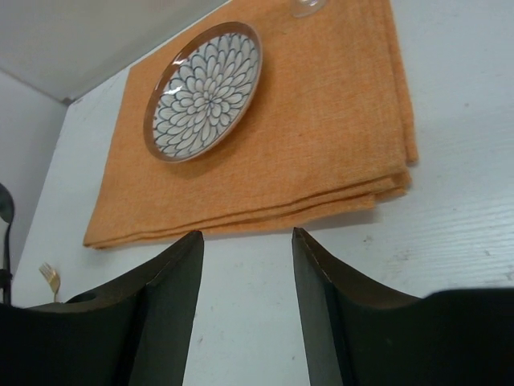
With the gripper as reference, the plate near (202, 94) sits to the left.
With the gripper as reference, the black spoon sits to the left.
The fingertips would draw even with the plate after a forward move of 31 cm.
The approach depth from the fingertips to the black spoon is about 14 cm.
